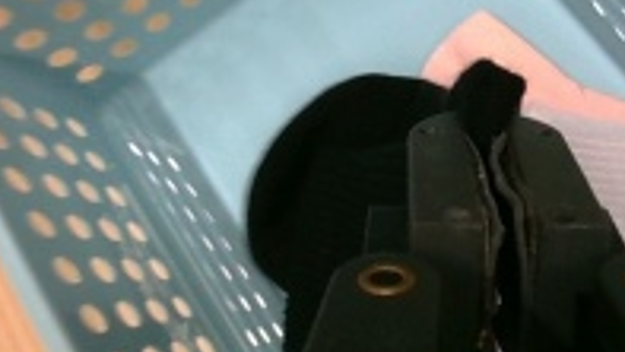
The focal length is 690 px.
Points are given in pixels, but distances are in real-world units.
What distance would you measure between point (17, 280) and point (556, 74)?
0.558 feet

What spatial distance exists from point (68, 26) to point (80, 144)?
0.041 m

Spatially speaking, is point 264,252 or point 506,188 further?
point 264,252

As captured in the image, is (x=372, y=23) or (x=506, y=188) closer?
(x=506, y=188)

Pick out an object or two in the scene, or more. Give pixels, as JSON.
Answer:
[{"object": "black sock", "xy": [341, 176]}]

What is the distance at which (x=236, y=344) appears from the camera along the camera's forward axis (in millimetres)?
241

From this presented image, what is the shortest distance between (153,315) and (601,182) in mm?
140

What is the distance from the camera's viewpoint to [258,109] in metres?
0.260

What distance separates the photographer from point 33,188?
8.11 inches

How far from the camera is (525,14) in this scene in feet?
0.785

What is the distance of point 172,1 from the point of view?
24.8 centimetres

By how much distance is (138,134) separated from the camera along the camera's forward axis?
27.0cm

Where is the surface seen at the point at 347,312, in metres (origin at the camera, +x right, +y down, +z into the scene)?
(0.004, 0.013, 0.068)

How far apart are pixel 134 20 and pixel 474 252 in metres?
0.196

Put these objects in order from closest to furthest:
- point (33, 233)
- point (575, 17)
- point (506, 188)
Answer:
point (506, 188) → point (33, 233) → point (575, 17)

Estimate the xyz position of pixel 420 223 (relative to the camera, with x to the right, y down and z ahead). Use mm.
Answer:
(13, 5, 80)

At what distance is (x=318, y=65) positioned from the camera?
0.843 feet

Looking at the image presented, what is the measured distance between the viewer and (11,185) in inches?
7.81
